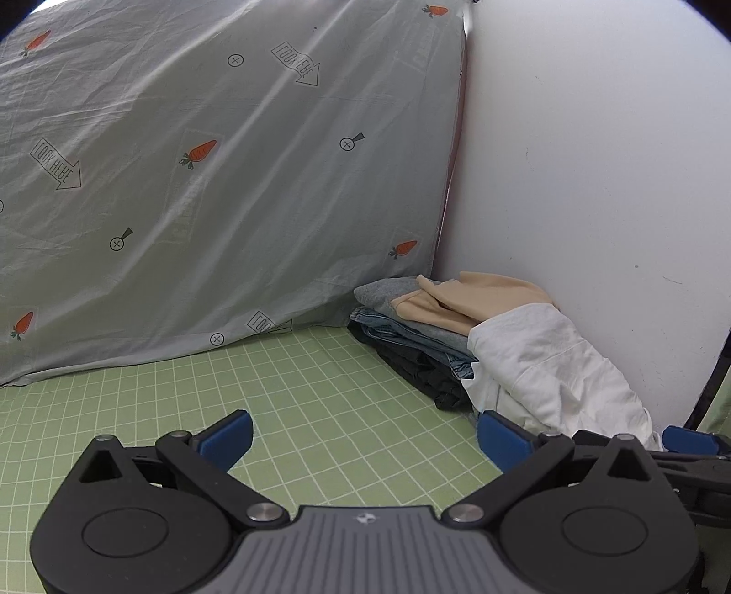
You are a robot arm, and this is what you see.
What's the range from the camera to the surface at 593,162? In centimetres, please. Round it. I'd estimate 47 centimetres.
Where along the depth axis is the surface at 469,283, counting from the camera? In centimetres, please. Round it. Roughly 68 centimetres from the viewpoint.
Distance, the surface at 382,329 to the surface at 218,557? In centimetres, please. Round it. The distance is about 62 centimetres.
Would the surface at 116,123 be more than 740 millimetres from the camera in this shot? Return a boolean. False
